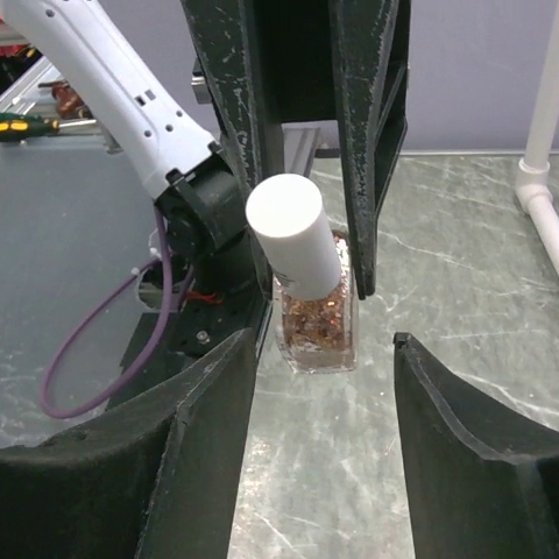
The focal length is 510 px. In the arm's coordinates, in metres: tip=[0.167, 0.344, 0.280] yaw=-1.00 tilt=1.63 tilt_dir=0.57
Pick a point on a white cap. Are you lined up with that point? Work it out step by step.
White cap: pixel (285, 209)
Going straight down, the gripper lands at: (321, 340)
Gap right in the picture ~ -0.001 m
Gap up in the picture ~ -0.010 m, ignoring height (the point only appears above the landing spot because of the viewpoint)
Picture right, in the arm's axes = (cos(yaw), sin(yaw)) = (cos(-1.00), sin(-1.00)) = (0.540, -0.841)
Picture up, in the arm's axes = (-sin(yaw), cos(yaw)) = (0.841, 0.540)
Move = gap right * picture right + gap up * picture up = -0.001 * (0.540, -0.841) + (-0.010) * (0.841, 0.540) = (-0.009, -0.005) m
Goal = tip + move = (0.167, 0.344) + (-0.009, -0.005) = (0.158, 0.339) m
Distance to move = sqrt((-0.009)**2 + (-0.005)**2) = 0.010 m
Lined up (within 0.02 m)? 0.010 < 0.02, so yes
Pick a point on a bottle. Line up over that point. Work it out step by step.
Bottle: pixel (305, 249)
Going straight down, the gripper lands at: (321, 340)
Gap right in the picture ~ 0.002 m
Gap up in the picture ~ -0.013 m, ignoring height (the point only appears above the landing spot because of the viewpoint)
Picture right, in the arm's axes = (cos(yaw), sin(yaw)) = (cos(-1.00), sin(-1.00)) = (0.540, -0.841)
Picture up, in the arm's axes = (-sin(yaw), cos(yaw)) = (0.841, 0.540)
Move = gap right * picture right + gap up * picture up = 0.002 * (0.540, -0.841) + (-0.013) * (0.841, 0.540) = (-0.010, -0.009) m
Goal = tip + move = (0.167, 0.344) + (-0.010, -0.009) = (0.157, 0.335) m
Distance to move = sqrt((-0.010)**2 + (-0.009)**2) = 0.013 m
Lined up before moving (within 0.02 m)? 0.013 < 0.02, so yes
